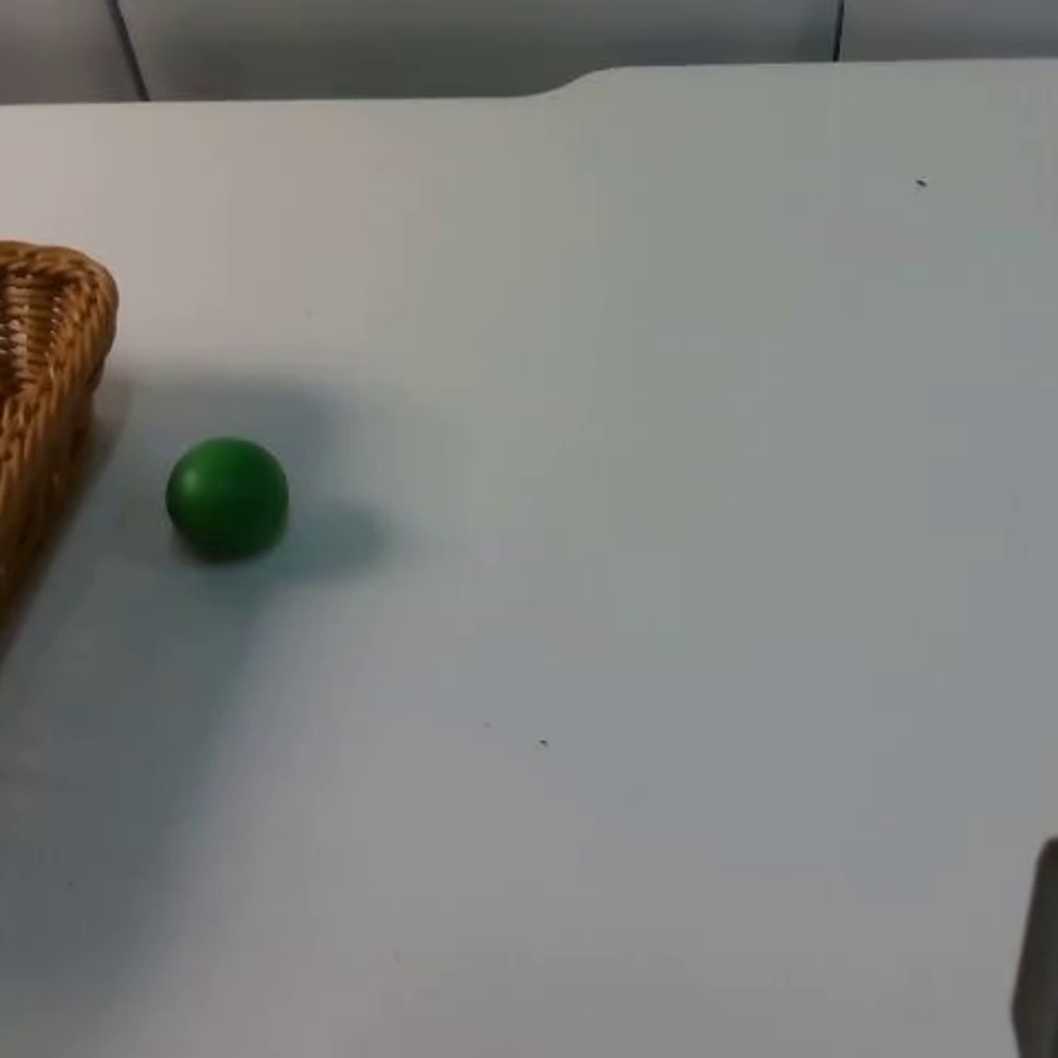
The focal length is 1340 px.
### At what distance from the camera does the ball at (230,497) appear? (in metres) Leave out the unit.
0.480

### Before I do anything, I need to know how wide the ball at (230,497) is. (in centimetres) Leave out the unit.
4.3

